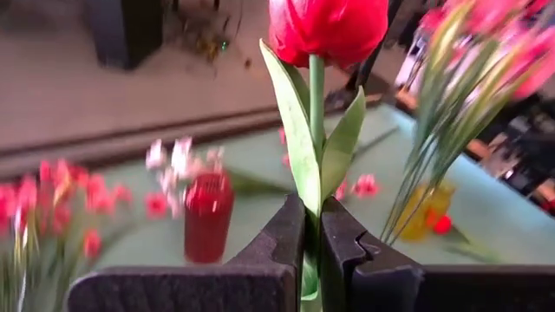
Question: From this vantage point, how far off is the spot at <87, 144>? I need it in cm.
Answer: Depth: 162 centimetres.

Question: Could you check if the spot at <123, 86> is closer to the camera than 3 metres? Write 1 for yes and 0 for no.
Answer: 1

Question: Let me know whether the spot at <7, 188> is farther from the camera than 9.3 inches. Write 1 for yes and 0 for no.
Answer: 1

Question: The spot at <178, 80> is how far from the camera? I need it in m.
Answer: Roughly 2.31 metres from the viewpoint.

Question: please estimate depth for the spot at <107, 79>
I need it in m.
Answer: Its depth is about 2.10 metres.

